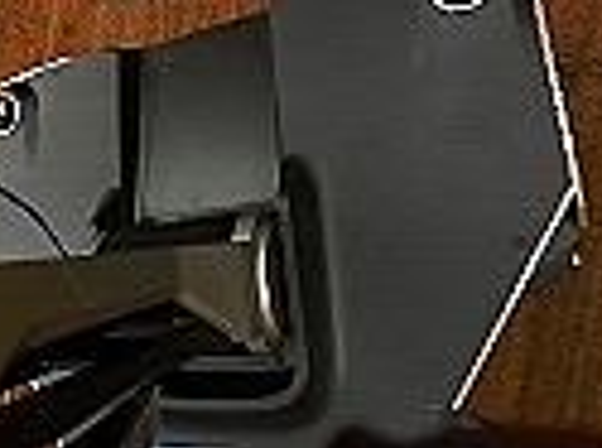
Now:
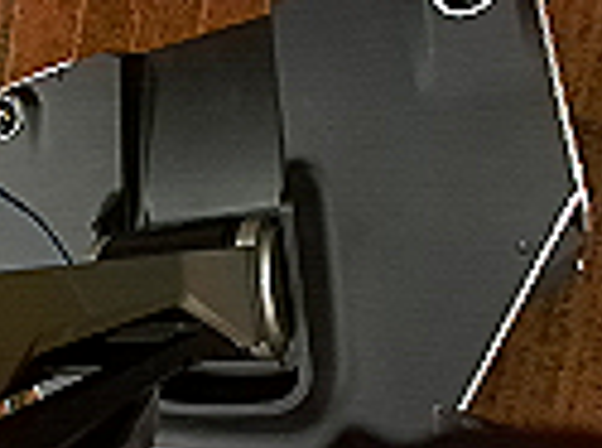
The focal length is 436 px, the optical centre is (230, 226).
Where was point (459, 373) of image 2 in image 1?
[455, 369]
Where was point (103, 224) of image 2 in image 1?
[101, 219]
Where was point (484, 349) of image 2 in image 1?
[479, 345]
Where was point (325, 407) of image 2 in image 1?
[321, 401]
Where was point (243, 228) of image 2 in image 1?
[238, 224]
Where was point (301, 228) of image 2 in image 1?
[296, 224]
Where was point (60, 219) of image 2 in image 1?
[56, 214]
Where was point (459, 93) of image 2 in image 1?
[456, 89]
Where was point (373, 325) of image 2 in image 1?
[369, 319]
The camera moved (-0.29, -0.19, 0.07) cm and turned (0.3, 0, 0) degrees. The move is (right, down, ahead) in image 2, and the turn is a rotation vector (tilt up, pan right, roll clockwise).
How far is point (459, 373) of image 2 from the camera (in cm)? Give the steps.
Same point in image 1: (455, 369)
Lens distortion: small
With the camera's turn undone = (455, 369) rotated by (-0.3, 0, 0) degrees = (455, 372)
Parallax in x = 455 - 459 = -4 px, too small to triangulate
Depth by eye ≈ 34.0 cm
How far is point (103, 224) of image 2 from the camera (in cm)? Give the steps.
Same point in image 1: (101, 219)
Lens distortion: small
With the camera's turn undone = (101, 219) rotated by (-0.3, 0, 0) degrees = (101, 221)
Parallax in y = 221 - 224 = -3 px, too small to triangulate
Depth by eye ≈ 48.4 cm
